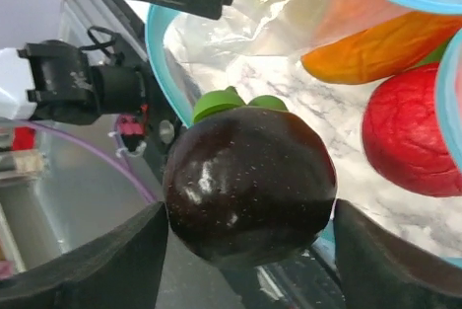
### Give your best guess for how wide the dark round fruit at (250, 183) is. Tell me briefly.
Side to side, the width of the dark round fruit at (250, 183) is about 5.7cm.

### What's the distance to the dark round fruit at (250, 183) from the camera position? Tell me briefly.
The camera is separated from the dark round fruit at (250, 183) by 11.7cm.

